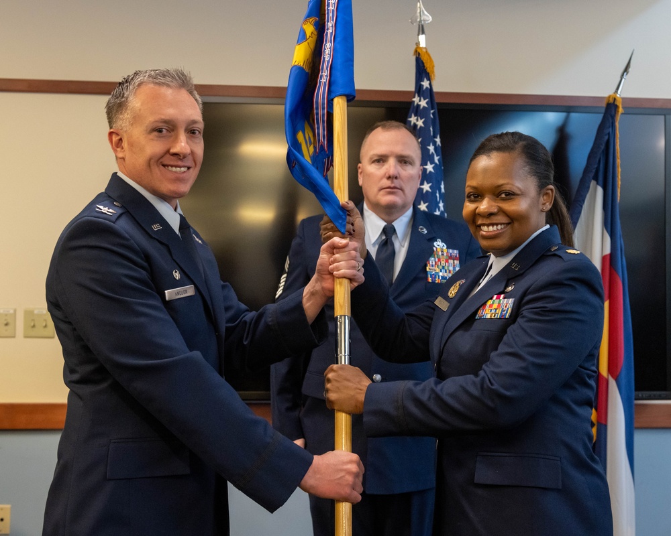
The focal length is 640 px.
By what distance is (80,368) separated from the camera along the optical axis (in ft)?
4.59

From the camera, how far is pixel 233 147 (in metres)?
3.06

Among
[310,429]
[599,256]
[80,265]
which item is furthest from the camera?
[599,256]

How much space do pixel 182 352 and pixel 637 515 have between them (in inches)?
106

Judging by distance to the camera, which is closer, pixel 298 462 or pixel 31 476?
pixel 298 462

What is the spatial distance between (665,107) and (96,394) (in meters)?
3.03

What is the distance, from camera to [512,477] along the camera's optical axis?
4.61ft

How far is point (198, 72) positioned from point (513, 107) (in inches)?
61.6

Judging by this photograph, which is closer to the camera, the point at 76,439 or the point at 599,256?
the point at 76,439

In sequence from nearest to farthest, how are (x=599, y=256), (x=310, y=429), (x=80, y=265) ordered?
(x=80, y=265)
(x=310, y=429)
(x=599, y=256)

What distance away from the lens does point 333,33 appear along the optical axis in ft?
5.83

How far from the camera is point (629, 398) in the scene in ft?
9.28

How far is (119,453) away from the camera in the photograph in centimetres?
133

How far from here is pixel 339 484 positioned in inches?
57.6

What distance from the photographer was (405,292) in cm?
230

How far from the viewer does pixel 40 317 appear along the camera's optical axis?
3047 millimetres

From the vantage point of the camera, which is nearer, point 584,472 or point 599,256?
point 584,472

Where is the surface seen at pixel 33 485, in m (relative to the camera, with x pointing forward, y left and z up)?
(3.00, 1.41, -1.02)

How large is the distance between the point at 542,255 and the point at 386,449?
91 cm

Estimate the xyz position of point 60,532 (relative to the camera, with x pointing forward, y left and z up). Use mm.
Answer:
(1345, 576, -555)

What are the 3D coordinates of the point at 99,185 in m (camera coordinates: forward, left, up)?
(3.12, 1.14, 0.40)

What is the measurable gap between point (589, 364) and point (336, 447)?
2.11 ft

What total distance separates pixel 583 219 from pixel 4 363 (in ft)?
9.24
